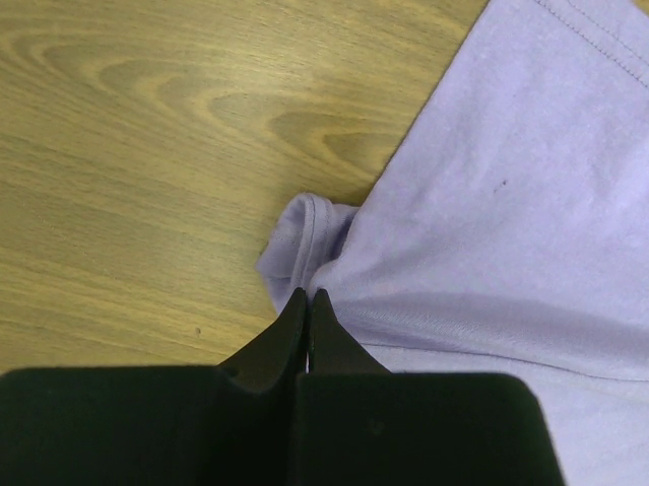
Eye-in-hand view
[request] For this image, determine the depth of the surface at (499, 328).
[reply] 0.197 m.
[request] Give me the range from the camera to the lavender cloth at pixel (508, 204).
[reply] 0.180 m.
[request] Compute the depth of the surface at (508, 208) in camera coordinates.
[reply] 0.181 m.
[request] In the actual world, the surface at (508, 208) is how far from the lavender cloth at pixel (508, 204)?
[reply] 0.002 m.
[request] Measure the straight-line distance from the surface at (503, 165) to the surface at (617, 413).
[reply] 0.162 m.
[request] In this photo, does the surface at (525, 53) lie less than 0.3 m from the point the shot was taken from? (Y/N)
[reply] Y.
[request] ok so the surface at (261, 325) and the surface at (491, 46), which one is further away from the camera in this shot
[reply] The surface at (261, 325).
